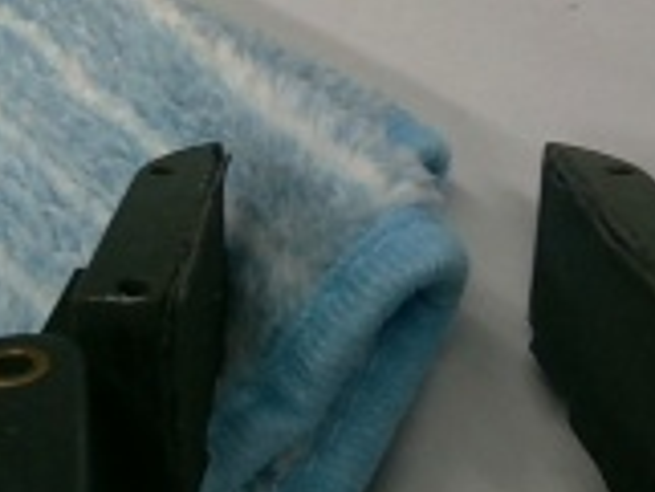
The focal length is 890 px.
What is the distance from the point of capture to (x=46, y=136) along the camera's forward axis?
0.386 feet

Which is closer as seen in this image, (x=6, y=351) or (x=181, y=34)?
(x=6, y=351)

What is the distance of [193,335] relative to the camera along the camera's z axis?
7.6 cm

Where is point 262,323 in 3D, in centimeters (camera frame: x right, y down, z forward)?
(-0.7, 0.8, 9.0)

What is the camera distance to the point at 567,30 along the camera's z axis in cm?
12.6

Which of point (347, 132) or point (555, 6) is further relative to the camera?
point (555, 6)

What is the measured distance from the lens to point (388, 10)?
0.446ft

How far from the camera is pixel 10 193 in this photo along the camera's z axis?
0.12 metres

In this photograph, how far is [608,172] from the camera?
0.09m

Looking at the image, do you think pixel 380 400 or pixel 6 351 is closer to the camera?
pixel 6 351

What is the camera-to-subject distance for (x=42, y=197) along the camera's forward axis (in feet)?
0.37

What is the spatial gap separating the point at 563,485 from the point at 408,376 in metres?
0.02

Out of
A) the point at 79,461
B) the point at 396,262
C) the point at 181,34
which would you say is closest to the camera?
the point at 79,461

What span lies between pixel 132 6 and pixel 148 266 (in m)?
0.06

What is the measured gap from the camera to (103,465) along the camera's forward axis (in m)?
0.07

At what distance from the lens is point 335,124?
0.10 metres

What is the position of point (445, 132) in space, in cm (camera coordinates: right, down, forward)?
(1.7, -1.6, 12.5)

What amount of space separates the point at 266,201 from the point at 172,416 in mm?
32

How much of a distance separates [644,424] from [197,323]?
0.04 m

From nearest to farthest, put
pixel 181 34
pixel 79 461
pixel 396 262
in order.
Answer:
pixel 79 461
pixel 396 262
pixel 181 34

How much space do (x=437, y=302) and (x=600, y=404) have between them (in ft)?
0.06

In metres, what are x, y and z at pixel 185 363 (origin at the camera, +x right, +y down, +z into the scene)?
(-0.012, 0.009, 0.073)

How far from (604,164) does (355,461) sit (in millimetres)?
38
